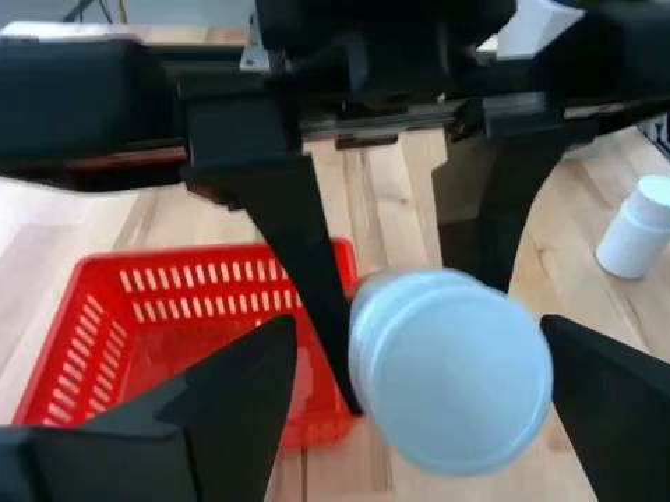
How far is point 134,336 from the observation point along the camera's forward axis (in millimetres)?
294

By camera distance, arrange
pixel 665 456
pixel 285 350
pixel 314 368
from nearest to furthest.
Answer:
pixel 665 456
pixel 285 350
pixel 314 368

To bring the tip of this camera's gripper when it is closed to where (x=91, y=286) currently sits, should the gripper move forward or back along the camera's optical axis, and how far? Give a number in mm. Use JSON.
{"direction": "forward", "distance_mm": 157}

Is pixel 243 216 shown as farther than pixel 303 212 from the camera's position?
Yes

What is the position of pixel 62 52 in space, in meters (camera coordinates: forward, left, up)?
(0.088, 0.050, 0.037)

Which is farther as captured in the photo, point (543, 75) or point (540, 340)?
point (543, 75)

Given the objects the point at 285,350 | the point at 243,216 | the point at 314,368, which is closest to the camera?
the point at 285,350

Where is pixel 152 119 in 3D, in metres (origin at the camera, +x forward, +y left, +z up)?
(0.100, 0.038, 0.028)

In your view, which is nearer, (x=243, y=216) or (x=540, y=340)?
(x=540, y=340)

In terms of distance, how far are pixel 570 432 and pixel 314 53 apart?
0.10 metres

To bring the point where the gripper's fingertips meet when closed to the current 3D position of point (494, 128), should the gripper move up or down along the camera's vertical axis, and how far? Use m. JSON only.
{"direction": "up", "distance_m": 0.051}

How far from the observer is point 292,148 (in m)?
0.11

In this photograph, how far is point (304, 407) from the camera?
0.26 meters

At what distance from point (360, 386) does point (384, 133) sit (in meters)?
0.08

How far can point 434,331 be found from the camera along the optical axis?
83mm

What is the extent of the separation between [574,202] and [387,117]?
0.34m

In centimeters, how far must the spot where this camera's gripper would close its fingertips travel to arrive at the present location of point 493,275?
3.2

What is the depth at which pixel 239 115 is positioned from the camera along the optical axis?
0.350 ft

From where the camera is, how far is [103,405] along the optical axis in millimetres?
257

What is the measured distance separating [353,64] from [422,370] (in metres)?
0.07

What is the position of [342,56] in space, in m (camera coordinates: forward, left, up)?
(0.104, -0.002, 0.045)

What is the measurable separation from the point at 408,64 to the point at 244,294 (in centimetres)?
21.0

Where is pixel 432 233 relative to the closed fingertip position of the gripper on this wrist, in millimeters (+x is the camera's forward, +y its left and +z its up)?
(258, -59, 34)

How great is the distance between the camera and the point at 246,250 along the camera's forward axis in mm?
266

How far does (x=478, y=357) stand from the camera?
0.08 meters

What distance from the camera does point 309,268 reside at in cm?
11.9

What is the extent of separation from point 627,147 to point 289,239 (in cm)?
49.7
